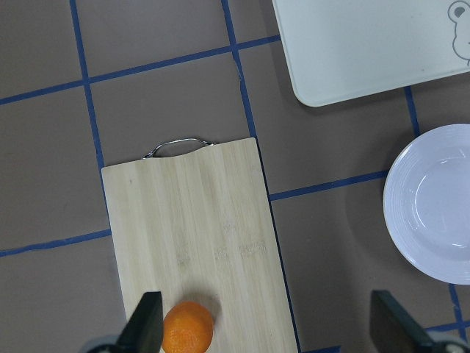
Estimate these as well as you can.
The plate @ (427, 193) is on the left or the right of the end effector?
right
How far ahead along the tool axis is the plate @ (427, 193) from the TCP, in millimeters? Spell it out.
three hundred forty millimetres
